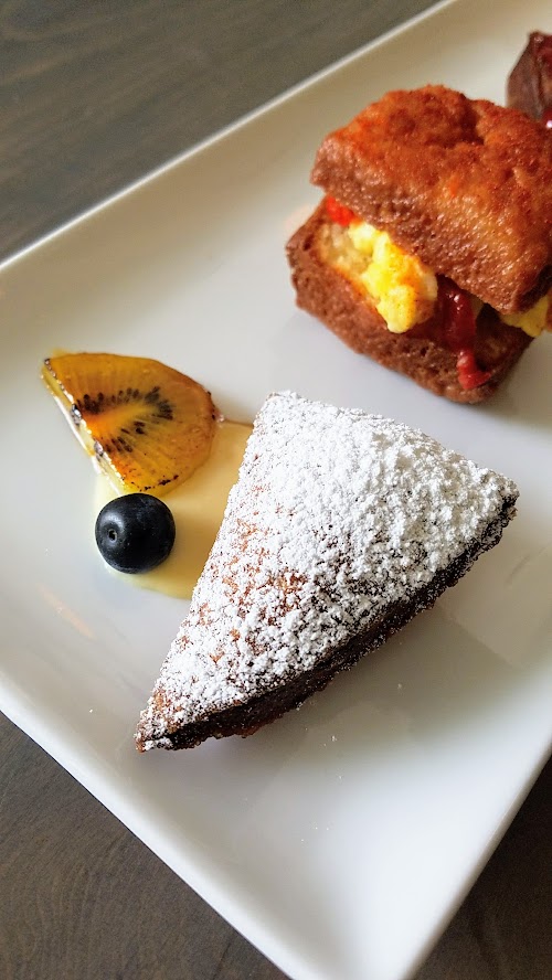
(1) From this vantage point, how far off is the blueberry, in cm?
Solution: 23.1 cm
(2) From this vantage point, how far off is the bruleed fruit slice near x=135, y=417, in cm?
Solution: 25.7 cm
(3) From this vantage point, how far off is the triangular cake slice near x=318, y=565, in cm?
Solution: 21.6 cm
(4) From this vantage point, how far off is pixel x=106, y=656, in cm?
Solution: 23.2 cm
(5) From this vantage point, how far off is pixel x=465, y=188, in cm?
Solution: 24.5 cm
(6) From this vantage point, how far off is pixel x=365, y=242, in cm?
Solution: 26.8 cm
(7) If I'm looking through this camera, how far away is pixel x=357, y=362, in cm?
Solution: 27.8 cm
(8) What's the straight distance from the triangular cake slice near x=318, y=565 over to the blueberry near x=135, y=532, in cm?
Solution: 3.7 cm
